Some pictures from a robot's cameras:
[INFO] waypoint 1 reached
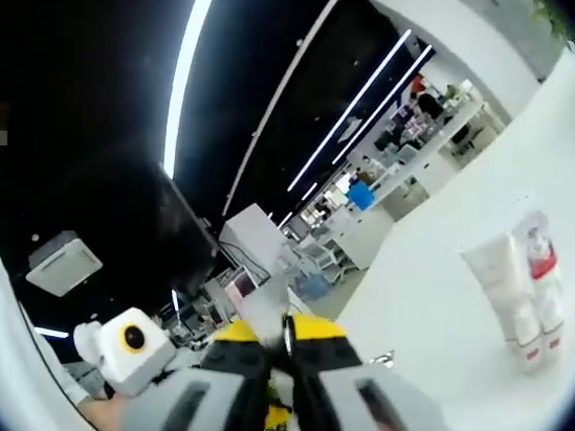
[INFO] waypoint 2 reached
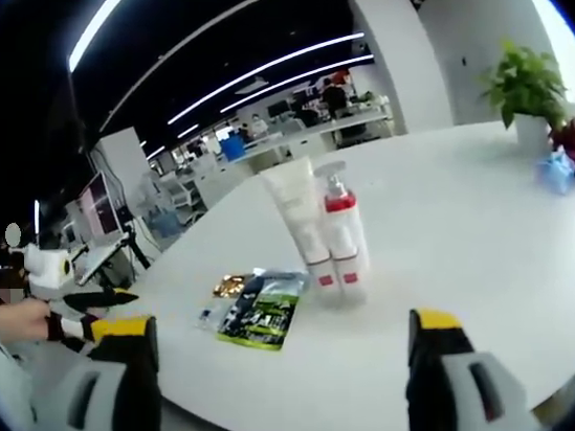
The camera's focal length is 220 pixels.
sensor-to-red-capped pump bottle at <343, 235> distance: 22 cm.
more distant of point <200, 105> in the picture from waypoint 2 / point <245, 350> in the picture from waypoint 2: Point <200, 105> in the picture from waypoint 2.
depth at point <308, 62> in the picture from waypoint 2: 468 cm.
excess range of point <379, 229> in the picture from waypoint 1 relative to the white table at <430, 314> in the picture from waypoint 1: 229 cm.
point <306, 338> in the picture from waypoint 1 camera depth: 8 cm.
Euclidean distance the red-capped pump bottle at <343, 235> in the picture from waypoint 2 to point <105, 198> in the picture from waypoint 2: 76 cm.
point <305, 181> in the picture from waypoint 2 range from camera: 25 cm.
